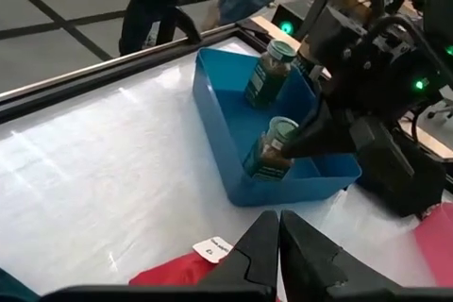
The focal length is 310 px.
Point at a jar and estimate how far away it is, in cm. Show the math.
Location: (274, 67)
Edge pixels: (253, 105), (286, 43)
Apparent size = sqrt((286 - 253)**2 + (105 - 43)**2) = 70 px
True size ~ 11.2 cm
Distance = focal length * true size / apparent size = 310 * 11.2 / 70 = 49.6 cm
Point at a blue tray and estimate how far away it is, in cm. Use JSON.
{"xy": [305, 189], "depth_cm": 39.2}
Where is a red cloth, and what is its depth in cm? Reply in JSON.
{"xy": [181, 272], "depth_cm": 28.4}
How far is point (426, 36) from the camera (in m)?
0.201
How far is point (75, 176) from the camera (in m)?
0.327
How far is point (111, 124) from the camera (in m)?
0.390
